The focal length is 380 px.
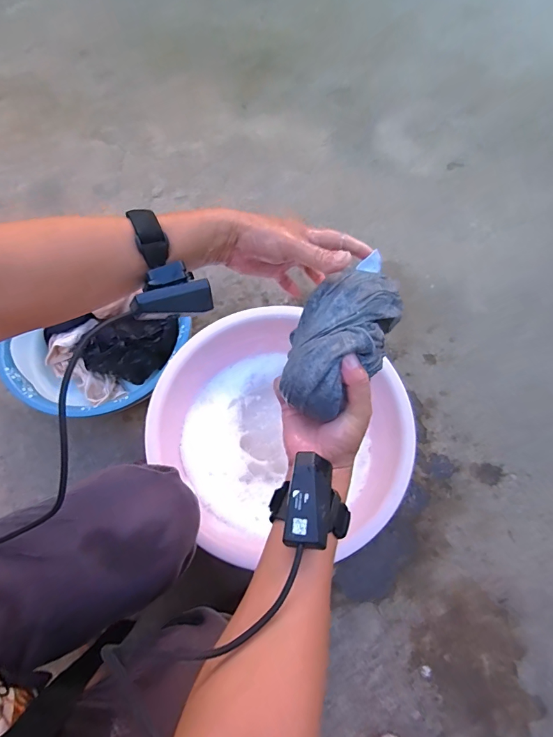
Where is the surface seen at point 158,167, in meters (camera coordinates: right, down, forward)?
(-0.377, -0.638, 1.215)

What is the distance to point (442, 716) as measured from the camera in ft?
2.24

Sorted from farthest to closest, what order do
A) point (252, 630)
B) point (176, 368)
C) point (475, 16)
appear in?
point (475, 16)
point (176, 368)
point (252, 630)

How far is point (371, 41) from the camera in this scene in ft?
4.72

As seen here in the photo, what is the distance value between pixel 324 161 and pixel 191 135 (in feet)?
1.41

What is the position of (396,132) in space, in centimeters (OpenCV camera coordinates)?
(40.5, -79.4, 128.6)

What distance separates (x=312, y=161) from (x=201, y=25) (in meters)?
0.82

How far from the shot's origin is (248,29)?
1.46 metres

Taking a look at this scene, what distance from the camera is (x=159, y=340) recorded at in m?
0.81

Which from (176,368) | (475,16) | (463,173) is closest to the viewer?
(176,368)

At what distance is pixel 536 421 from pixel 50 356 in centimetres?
109.2

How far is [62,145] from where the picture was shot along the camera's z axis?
4.030 ft

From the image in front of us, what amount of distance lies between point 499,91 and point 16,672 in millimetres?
1914

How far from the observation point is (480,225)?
3.648ft

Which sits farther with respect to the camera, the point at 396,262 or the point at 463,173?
the point at 463,173

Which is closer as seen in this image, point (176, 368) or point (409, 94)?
point (176, 368)

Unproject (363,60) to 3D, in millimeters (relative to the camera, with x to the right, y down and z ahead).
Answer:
(322, -1138, 1412)

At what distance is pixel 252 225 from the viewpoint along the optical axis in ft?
1.19

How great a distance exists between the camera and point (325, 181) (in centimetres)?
116.5

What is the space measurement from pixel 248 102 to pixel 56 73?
65.2cm

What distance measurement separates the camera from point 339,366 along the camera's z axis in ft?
1.11

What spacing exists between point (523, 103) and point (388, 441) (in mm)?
1374

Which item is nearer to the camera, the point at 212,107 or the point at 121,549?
the point at 121,549
